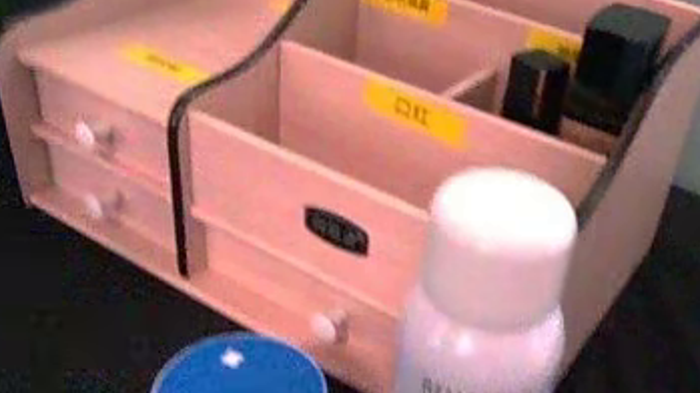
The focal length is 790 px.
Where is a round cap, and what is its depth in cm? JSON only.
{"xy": [502, 227], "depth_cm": 17.8}
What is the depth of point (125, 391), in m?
0.31
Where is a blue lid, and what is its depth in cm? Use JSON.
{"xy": [239, 389], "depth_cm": 24.7}
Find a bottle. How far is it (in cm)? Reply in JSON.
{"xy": [480, 337], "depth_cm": 18.9}
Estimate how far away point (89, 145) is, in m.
0.35
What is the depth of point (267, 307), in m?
0.35
